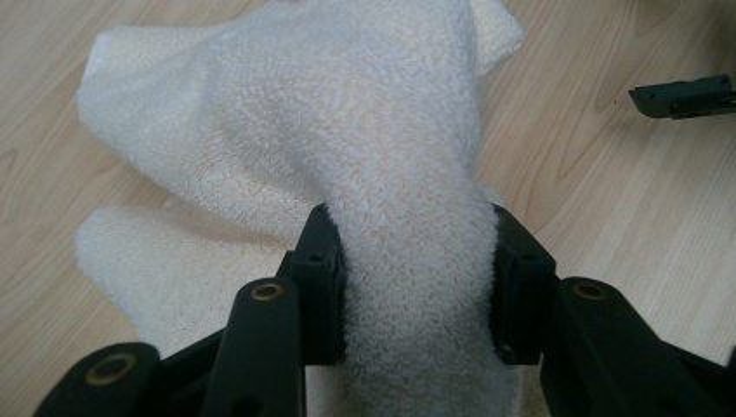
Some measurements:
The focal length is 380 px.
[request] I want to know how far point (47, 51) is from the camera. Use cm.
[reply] Around 22.9 centimetres.
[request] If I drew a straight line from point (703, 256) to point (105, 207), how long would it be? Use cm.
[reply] Around 33.0 centimetres.
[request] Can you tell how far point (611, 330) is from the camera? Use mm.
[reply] Around 59 millimetres.
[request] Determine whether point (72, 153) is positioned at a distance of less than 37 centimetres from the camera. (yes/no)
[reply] Yes.
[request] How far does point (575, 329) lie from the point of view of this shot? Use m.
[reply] Around 0.061 metres.
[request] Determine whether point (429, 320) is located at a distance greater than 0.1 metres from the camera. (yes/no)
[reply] No.
